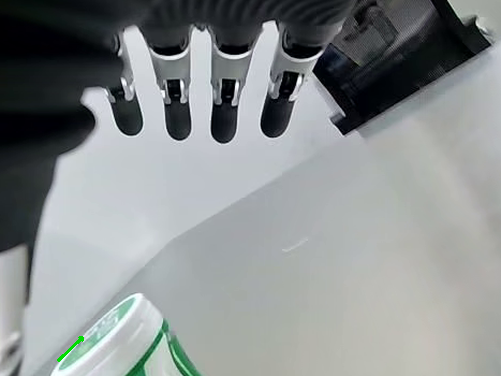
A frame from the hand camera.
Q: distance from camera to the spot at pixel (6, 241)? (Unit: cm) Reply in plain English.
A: 5.7 cm or so.
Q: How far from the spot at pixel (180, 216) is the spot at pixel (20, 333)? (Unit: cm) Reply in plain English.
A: Straight line: 66.4 cm.
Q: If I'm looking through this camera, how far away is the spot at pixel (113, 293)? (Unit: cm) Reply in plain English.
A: About 67.9 cm from the camera.
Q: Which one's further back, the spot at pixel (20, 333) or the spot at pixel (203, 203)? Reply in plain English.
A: That's the spot at pixel (203, 203).
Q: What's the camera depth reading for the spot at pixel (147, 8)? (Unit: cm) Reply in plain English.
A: Depth: 5.9 cm.
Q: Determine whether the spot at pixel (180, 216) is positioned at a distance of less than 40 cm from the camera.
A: no
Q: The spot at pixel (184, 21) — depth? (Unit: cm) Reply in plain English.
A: Its depth is about 8.3 cm.
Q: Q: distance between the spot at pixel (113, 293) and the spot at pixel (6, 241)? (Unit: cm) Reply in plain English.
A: About 70.2 cm.
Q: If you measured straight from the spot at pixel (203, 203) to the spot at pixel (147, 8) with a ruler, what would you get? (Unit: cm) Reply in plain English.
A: Roughly 69.0 cm in a straight line.
